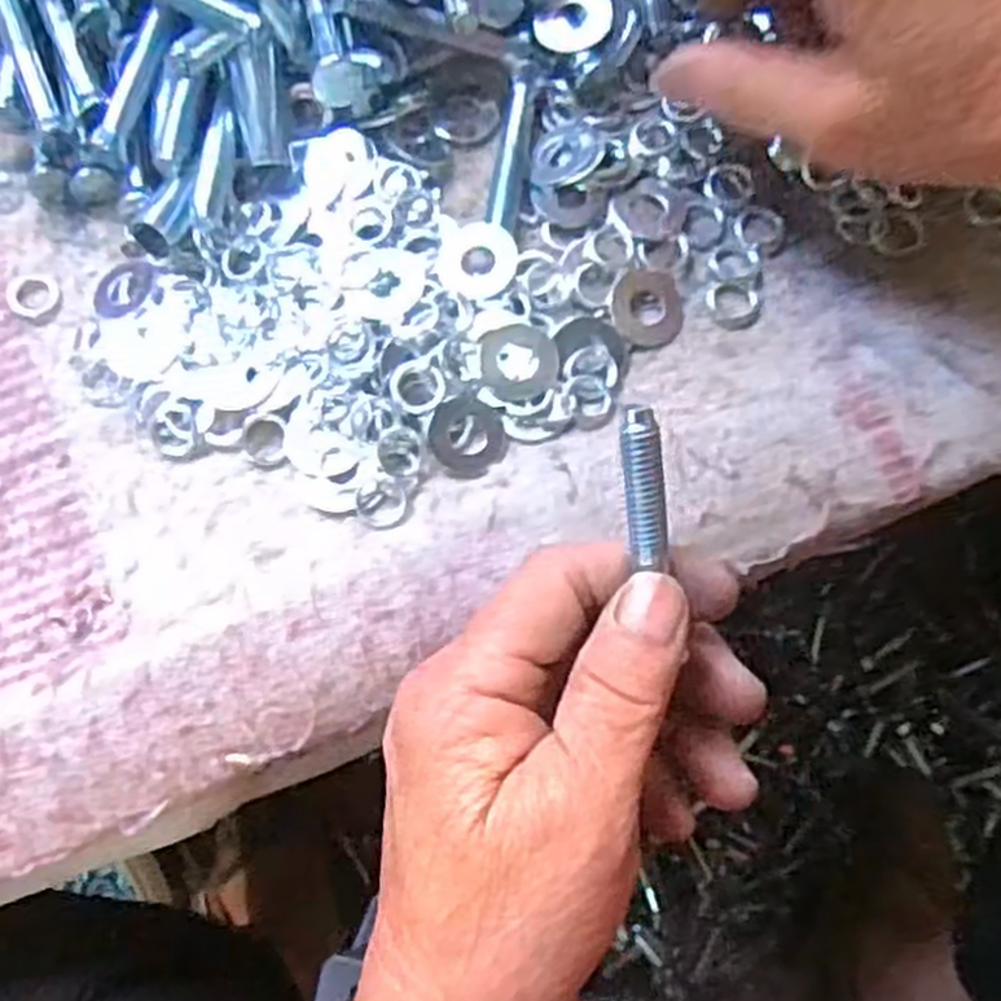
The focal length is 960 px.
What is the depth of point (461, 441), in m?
0.258
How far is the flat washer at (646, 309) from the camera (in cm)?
26.8
